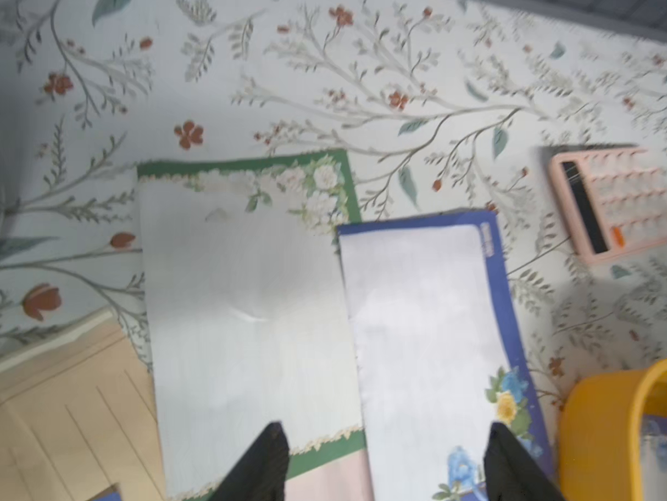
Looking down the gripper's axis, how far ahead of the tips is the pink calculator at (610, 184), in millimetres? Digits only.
232
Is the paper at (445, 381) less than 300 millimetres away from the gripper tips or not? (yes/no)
Yes.
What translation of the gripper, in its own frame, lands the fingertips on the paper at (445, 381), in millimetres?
right: 39; down: 95; forward: 105
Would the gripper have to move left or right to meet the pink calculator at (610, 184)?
right
